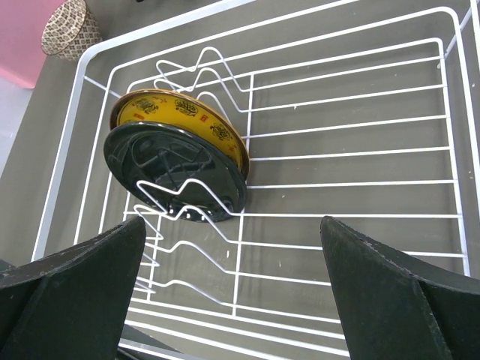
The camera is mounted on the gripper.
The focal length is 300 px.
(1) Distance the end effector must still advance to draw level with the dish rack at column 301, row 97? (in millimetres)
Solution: Approximately 212 mm.
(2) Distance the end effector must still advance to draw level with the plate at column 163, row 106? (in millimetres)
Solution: Approximately 152 mm.
